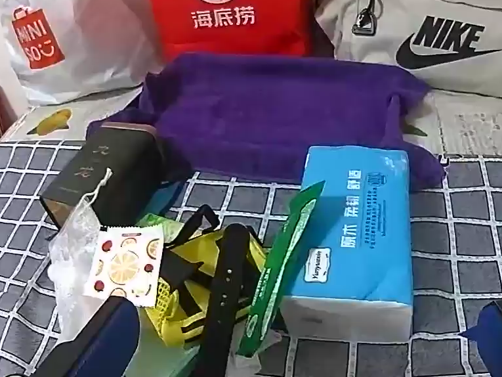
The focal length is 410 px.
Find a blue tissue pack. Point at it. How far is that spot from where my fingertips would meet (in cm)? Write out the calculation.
Where the fingertips would meet: at (310, 296), depth ≈ 12.9 cm
Blue tissue pack: at (348, 285), depth ≈ 25.1 cm
Forward = object depth - fingertip depth = 25.1 - 12.9 = 12.2 cm
Right of the fingertips ≈ 2.5 cm
Down from the fingertips ≈ 2.7 cm
Straight-line distance = √(forward² + right² + down²) = √(12.2² + 2.5² + 2.7²) = 12.7 cm
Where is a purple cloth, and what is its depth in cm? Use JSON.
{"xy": [245, 116], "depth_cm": 49.6}
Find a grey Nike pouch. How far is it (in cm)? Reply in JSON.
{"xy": [428, 12], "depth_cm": 48.0}
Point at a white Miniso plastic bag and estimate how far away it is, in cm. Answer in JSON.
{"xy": [74, 39], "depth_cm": 48.4}
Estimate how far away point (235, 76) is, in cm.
56.5
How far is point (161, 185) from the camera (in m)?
0.41
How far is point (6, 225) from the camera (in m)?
0.38
